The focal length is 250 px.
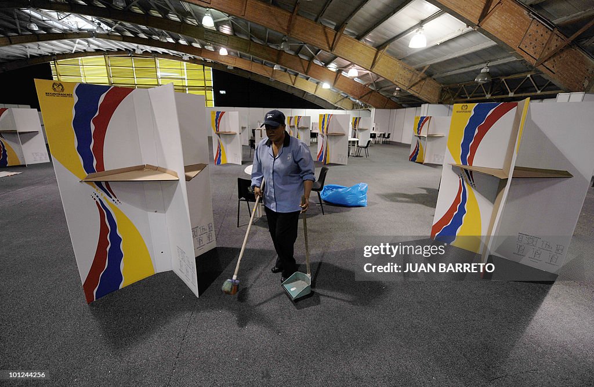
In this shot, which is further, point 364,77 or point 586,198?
point 364,77

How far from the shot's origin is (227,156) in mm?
8883

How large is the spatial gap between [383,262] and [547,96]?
10590mm

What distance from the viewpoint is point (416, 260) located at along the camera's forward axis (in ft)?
9.87

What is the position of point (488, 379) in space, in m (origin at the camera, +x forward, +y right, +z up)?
(1.61, 1.21, -1.18)

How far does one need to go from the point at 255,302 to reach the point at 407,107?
17.1 m

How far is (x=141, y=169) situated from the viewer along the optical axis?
87.0 inches

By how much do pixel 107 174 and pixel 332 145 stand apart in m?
7.83

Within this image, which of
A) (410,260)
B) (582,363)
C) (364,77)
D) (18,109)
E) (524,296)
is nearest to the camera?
(582,363)

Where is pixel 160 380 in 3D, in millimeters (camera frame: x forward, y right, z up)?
(1569, -842, -1160)

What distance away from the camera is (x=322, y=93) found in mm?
18016

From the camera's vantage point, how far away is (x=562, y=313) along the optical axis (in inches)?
86.3

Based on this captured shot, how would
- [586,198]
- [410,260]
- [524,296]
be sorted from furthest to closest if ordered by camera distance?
[586,198] > [410,260] > [524,296]

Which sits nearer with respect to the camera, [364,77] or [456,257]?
[456,257]

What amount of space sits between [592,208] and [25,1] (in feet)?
53.0

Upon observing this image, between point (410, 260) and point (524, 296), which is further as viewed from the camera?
point (410, 260)

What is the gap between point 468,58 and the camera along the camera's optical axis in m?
8.31

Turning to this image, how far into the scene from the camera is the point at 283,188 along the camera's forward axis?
2.18 meters

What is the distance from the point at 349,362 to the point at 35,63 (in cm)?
2174

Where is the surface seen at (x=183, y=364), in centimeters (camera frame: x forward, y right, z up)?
(168, -75, -113)

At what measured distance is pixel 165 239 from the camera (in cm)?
252

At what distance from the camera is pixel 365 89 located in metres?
15.2

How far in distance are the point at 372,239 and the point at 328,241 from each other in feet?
2.09
